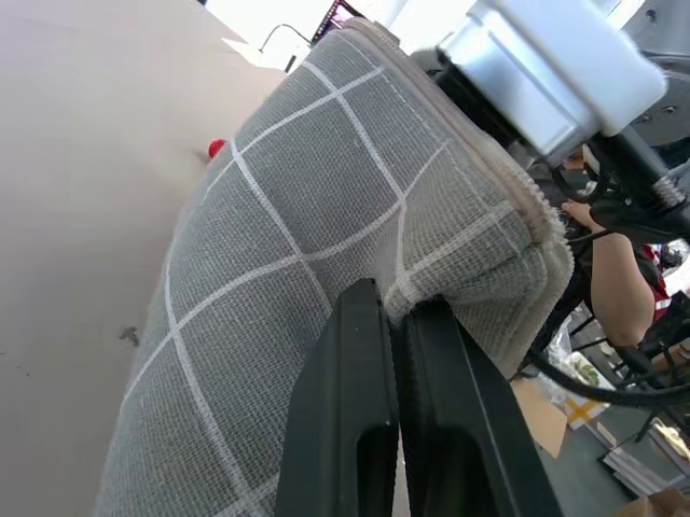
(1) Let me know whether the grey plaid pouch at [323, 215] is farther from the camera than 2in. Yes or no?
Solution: Yes.
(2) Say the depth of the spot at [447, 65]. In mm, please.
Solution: I'd say 105mm.
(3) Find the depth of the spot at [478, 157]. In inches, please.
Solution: I'd say 3.1in.
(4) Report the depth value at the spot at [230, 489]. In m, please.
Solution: That's 0.077m.
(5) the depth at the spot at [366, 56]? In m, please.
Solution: 0.121m from the camera.
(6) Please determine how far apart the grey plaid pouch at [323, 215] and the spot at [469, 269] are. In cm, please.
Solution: Around 4.8cm, point to point.
